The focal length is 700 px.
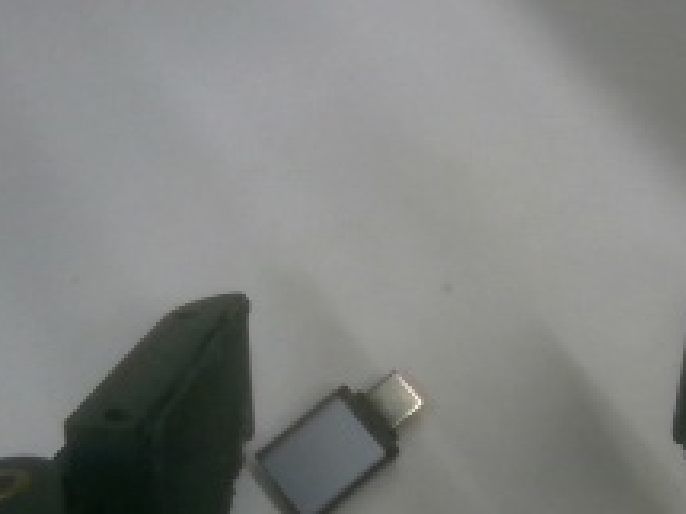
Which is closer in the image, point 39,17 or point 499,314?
point 499,314

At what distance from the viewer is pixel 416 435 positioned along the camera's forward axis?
0.377 ft

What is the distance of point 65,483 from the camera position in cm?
6.3

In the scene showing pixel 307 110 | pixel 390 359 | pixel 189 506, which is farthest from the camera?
pixel 307 110

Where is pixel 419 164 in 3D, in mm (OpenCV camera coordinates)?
(15, -18, 136)

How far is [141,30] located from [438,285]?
81 millimetres

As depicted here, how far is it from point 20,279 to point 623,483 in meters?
0.110

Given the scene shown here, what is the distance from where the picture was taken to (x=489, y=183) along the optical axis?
134 mm

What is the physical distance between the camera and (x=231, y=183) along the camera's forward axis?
0.440 feet

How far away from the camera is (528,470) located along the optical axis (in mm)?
112

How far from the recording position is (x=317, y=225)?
131mm

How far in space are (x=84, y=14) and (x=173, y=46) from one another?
0.067 feet

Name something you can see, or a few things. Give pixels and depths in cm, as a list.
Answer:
- small silver plug adapter (333, 448): 10.7 cm

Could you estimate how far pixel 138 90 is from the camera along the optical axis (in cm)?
14.3

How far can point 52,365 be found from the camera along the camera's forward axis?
120 mm

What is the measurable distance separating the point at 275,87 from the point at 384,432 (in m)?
0.073

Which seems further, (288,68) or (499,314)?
(288,68)

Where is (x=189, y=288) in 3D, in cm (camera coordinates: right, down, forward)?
(-2.7, 0.6, 12.6)
